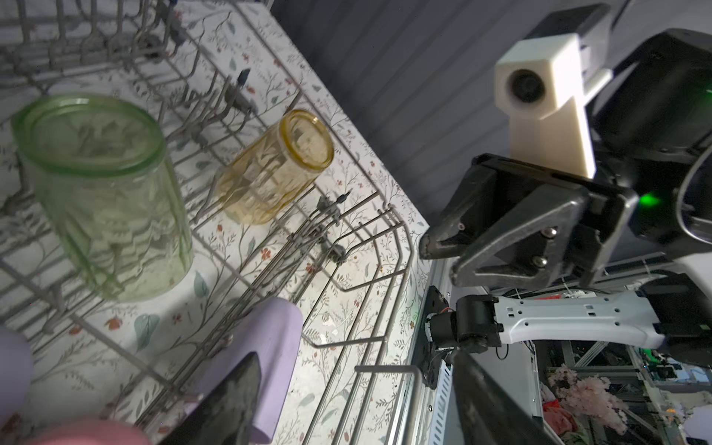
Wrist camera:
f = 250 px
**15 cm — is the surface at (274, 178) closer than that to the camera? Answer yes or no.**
No.

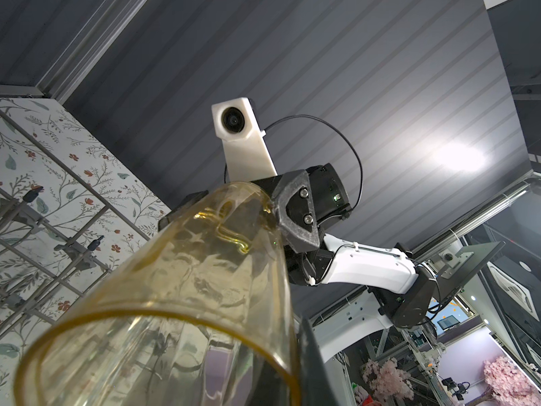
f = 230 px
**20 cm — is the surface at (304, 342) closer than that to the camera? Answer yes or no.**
Yes.

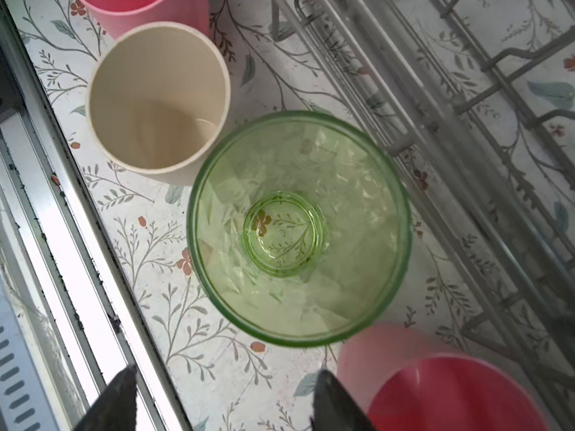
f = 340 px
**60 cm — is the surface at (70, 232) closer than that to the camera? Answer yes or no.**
Yes.

